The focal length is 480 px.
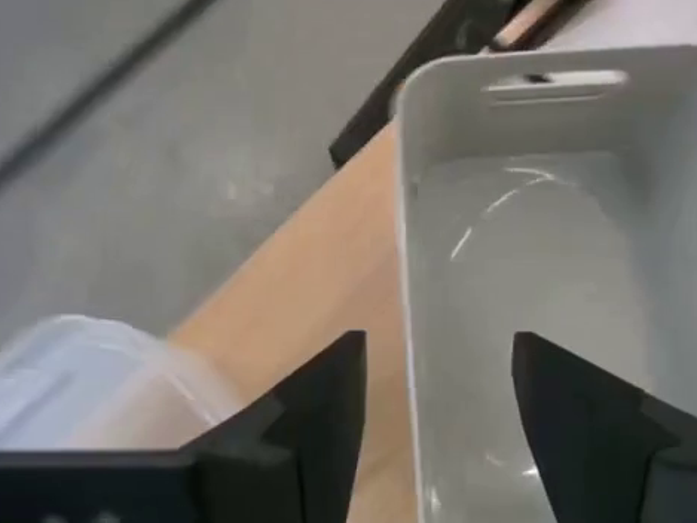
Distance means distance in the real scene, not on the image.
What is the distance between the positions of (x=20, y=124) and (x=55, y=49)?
21.7 centimetres

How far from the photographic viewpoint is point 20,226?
1220mm

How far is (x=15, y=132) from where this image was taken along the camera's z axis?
4.198 ft

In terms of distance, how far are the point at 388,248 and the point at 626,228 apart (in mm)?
147

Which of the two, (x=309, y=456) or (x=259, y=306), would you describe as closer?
(x=309, y=456)

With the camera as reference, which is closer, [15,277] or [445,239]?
[445,239]

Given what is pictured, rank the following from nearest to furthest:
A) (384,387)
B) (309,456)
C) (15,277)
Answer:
(309,456) → (384,387) → (15,277)

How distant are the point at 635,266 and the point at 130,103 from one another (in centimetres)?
127.9

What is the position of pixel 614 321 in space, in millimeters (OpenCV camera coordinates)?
(158, 36, 269)

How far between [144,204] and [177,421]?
3.362 feet

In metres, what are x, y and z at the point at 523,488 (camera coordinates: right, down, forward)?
(0.099, 0.128, 0.259)

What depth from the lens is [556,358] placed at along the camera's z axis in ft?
0.278

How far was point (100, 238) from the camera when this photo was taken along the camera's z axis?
118.6 centimetres

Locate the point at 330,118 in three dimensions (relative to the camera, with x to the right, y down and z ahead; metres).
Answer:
(-0.040, -0.348, 1.184)

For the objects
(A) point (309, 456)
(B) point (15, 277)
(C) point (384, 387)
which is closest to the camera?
(A) point (309, 456)

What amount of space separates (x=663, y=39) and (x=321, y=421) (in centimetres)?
57.6

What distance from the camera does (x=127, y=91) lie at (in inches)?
49.93

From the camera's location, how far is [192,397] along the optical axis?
10.65 inches

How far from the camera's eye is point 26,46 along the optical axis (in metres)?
1.334

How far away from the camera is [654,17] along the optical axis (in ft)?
1.553

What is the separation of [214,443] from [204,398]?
227 mm

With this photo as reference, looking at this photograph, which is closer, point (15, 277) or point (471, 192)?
point (471, 192)

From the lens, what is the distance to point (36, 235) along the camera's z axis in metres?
1.209
